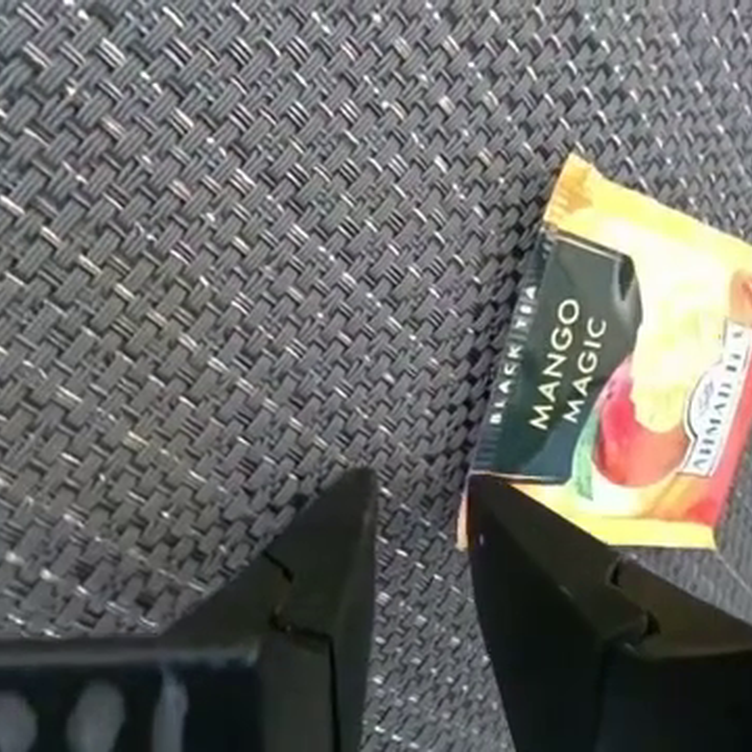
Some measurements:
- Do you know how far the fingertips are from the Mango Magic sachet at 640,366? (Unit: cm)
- 5.4 centimetres.
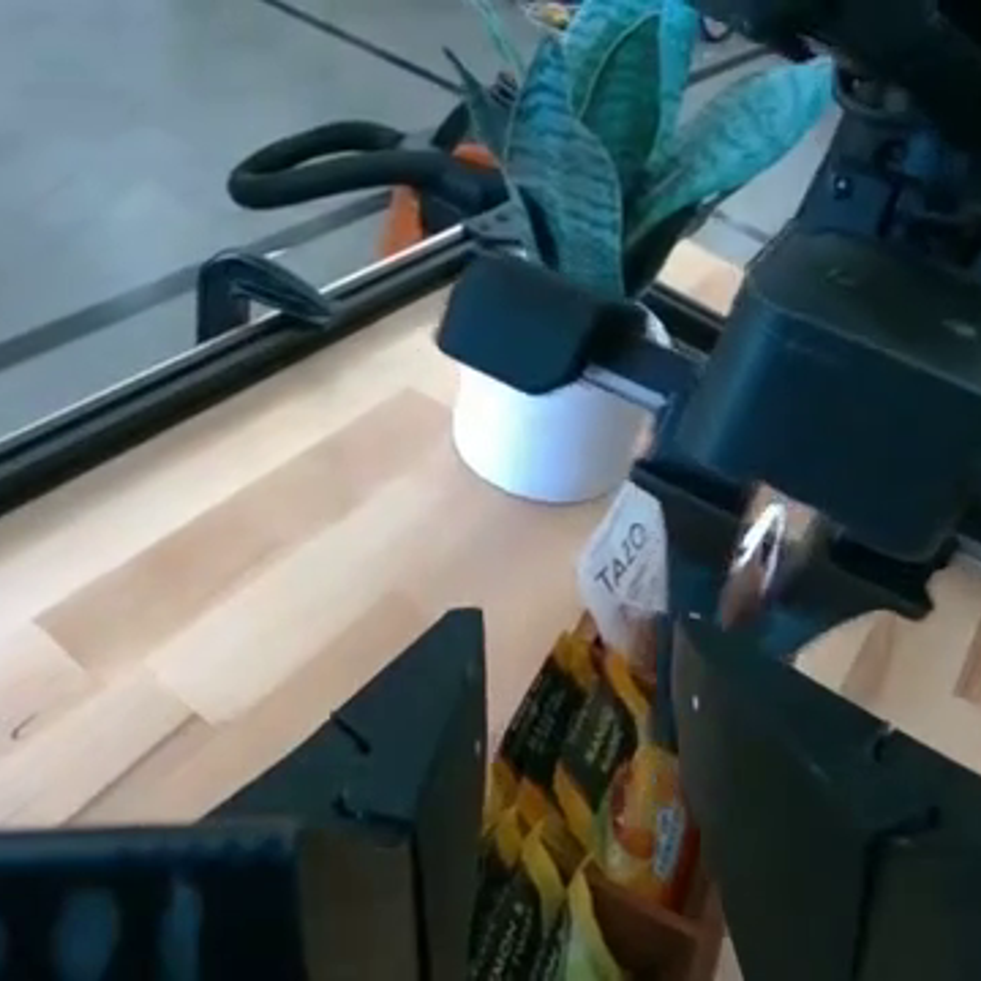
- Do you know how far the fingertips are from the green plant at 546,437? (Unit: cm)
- 30.5 centimetres.
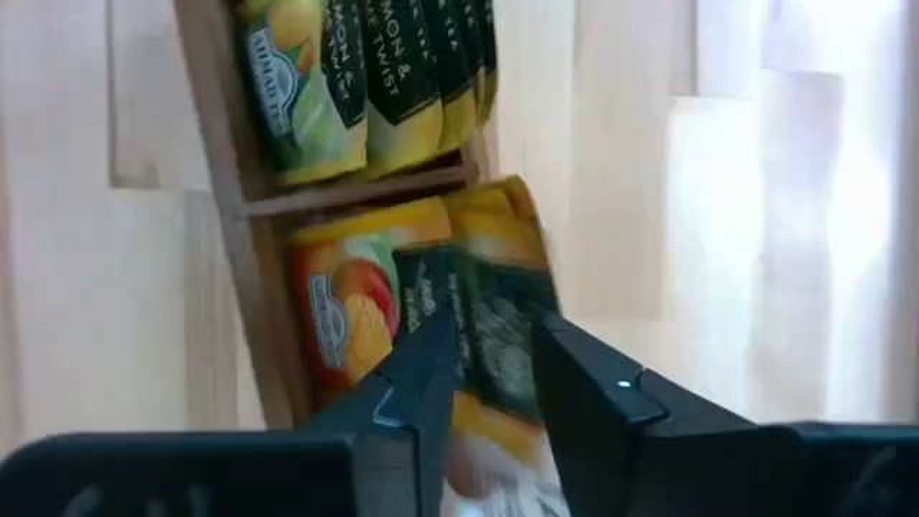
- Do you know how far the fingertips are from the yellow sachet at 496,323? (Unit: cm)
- 0.4 centimetres.
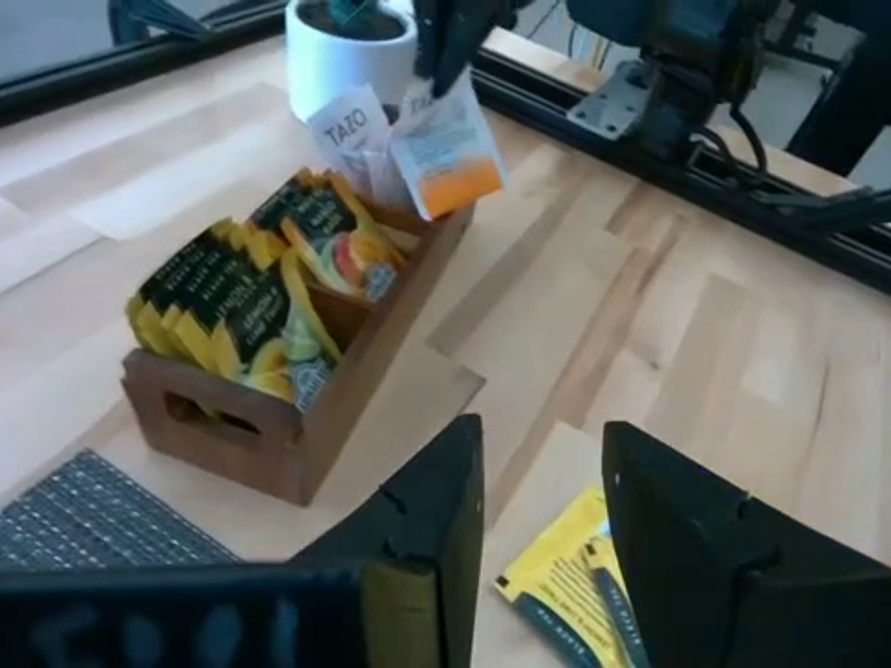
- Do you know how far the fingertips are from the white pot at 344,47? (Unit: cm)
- 39.8 centimetres.
